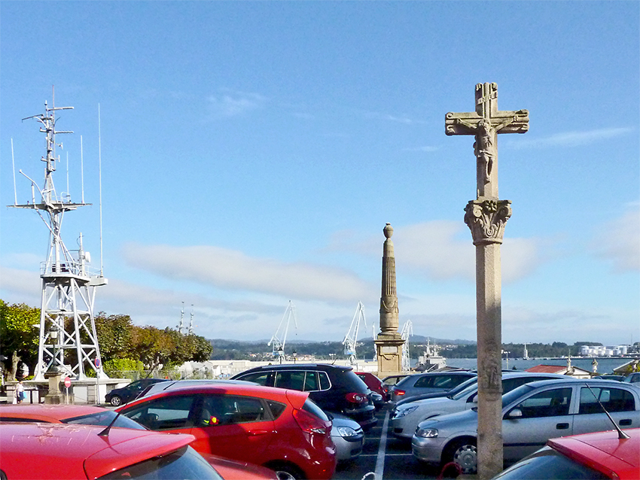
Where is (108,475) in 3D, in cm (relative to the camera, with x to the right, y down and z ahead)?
(-120, 133, 383)

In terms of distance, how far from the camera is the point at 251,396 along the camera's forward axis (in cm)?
859

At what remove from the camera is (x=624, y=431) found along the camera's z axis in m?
4.52

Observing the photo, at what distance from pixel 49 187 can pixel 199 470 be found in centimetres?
3834

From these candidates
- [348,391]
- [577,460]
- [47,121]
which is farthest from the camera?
[47,121]

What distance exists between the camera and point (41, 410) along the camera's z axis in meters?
7.25

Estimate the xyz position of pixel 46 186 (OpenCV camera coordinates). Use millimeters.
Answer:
(-15998, -3147, 39594)

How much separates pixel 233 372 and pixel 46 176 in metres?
33.1

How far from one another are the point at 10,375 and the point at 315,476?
4542 cm

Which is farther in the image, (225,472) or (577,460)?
(225,472)

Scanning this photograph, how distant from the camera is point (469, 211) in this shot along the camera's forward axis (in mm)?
9719

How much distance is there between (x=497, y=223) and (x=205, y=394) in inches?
183

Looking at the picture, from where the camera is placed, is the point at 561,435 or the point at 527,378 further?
the point at 527,378

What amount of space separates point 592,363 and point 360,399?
26.9 meters

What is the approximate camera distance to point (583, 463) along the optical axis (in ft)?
13.0

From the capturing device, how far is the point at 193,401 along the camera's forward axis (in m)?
8.72

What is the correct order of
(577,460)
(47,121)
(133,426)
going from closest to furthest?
1. (577,460)
2. (133,426)
3. (47,121)

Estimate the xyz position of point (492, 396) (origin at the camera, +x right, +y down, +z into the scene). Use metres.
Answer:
(2.37, 2.16, 9.30)

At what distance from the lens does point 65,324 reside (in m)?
47.8

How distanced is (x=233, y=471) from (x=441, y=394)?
10733mm

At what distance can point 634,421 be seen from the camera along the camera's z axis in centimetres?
1031

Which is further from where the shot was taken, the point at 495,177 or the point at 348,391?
the point at 348,391

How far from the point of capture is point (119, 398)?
1142 inches
